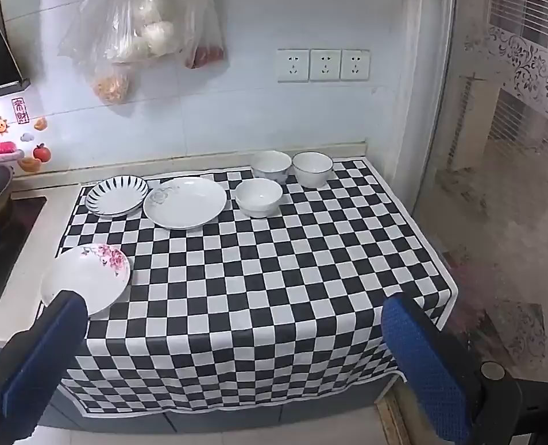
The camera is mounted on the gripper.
**Question:** Can you see whether the spot at (189, 433) or the spot at (33, 256) is farther from the camera?
**Answer:** The farther one is the spot at (189, 433).

**Question:** Which is the more distant of the spot at (427, 202) and the checkered cloth at (265, 279)?
**Answer:** The spot at (427, 202) lies farther out.

**Question:** Find the real distance, not the image one, between the spot at (455, 93) and the checkered cloth at (265, 279). Answer in cm. Roughly is fine.
**Answer:** Straight line: 61 cm.

**Question:** Would you say the spot at (455, 93) is behind the spot at (170, 200), depth-wise, from the camera's view? Write 1 for yes and 0 for no.
**Answer:** 0

**Question:** Estimate, in the real 3D scene, the distance from the spot at (189, 433) to the spot at (427, 202). Answer in cm. Roughly is fine.
**Answer:** The distance is about 107 cm.

**Question:** Give me the range from the camera to the spot at (177, 310). Answer in cm. Roughly is fine.
**Answer:** It's about 64 cm away.

**Question:** Estimate the camera's range to the spot at (333, 340). Answer in cm. Roughly is fine.
**Answer:** Around 65 cm.

**Question:** What's the 3D distance the spot at (333, 340) to the spot at (177, 310)? Answer in cm. Roughly is fine.
**Answer:** I get 30 cm.

